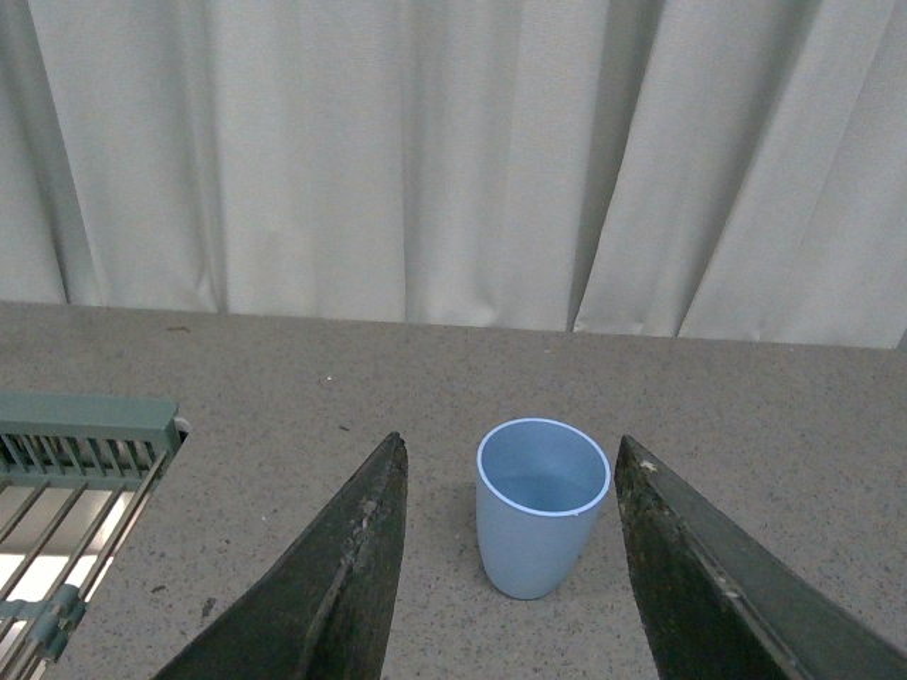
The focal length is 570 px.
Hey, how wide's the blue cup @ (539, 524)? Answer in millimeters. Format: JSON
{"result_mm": 73}

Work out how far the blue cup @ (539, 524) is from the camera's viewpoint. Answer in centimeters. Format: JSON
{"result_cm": 30.9}

